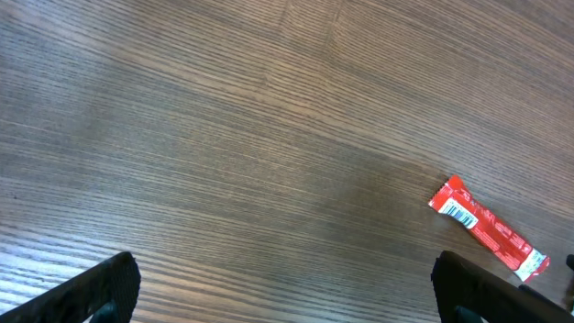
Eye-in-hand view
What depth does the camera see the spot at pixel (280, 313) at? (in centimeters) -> Maybe 24.2 cm.
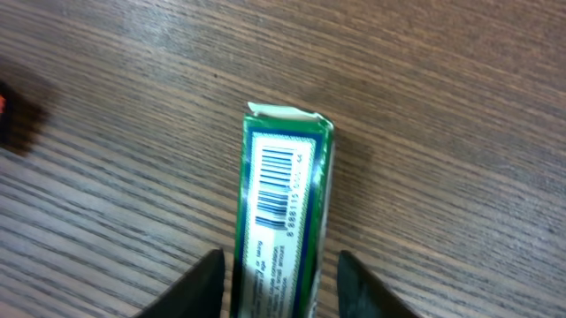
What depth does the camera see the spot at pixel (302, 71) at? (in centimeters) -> Maybe 10.8 cm.
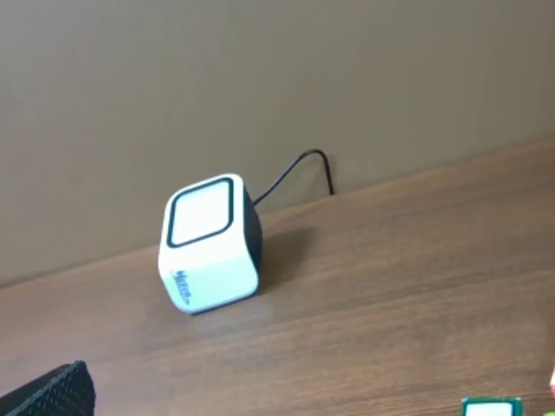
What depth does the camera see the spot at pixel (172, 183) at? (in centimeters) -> Maybe 69.4 cm.
